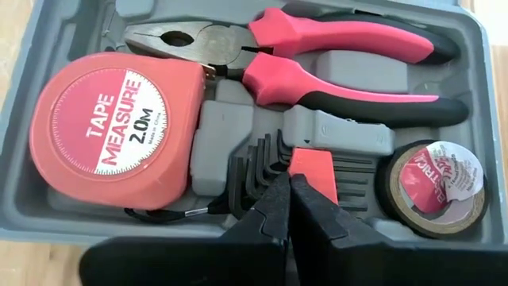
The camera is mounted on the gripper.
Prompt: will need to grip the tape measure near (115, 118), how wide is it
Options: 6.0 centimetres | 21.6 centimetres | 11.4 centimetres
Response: 6.0 centimetres

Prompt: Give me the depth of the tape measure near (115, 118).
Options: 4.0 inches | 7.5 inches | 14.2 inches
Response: 4.0 inches

